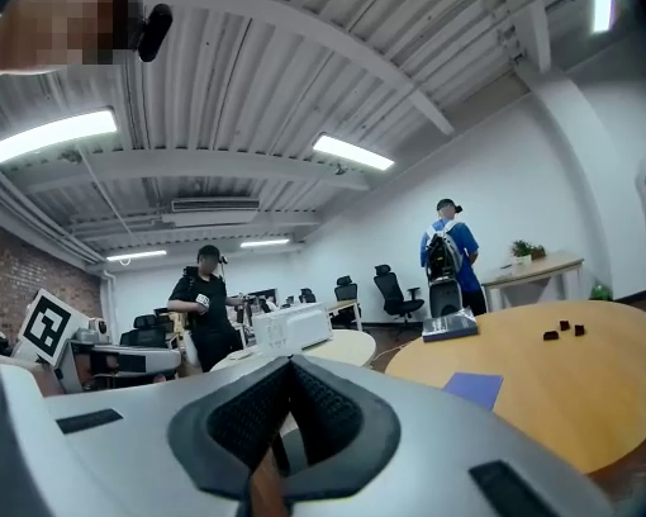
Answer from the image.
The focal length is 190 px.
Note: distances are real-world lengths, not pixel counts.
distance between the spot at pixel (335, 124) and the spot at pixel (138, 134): 232 cm.
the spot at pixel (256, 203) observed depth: 304 cm.
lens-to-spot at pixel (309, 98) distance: 171 cm.
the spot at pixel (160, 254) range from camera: 318 cm.
